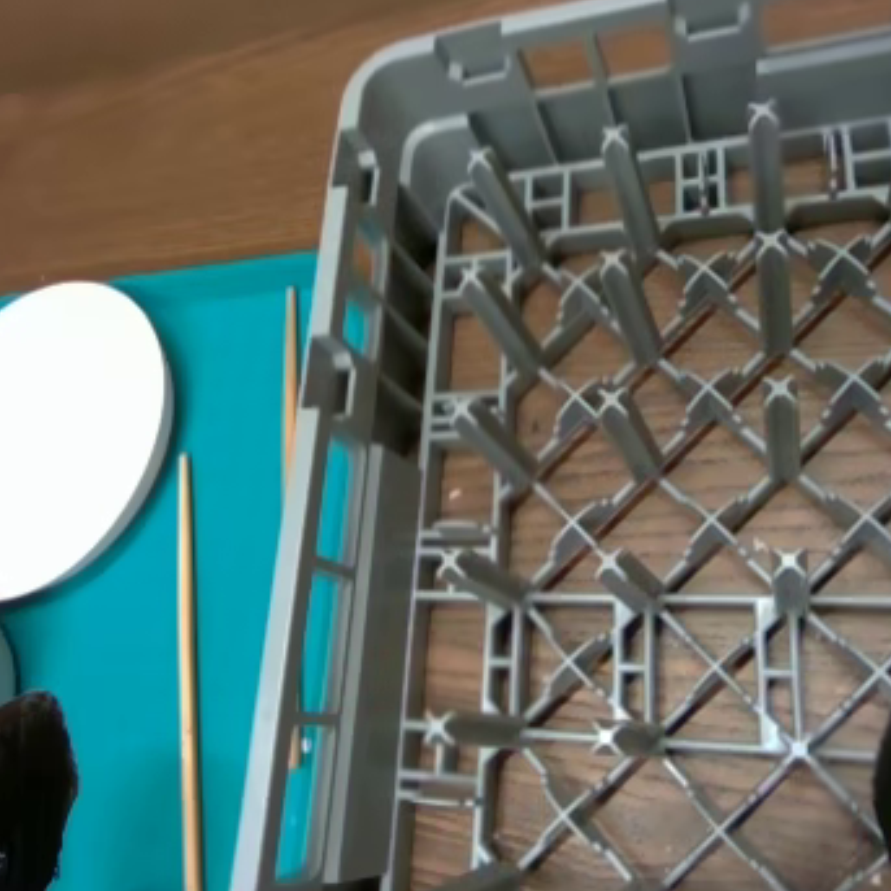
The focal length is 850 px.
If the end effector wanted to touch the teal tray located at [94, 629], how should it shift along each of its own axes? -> Left by 19.3 centimetres, down by 19.7 centimetres, forward by 27.4 centimetres.
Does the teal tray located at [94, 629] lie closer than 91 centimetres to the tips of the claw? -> Yes.
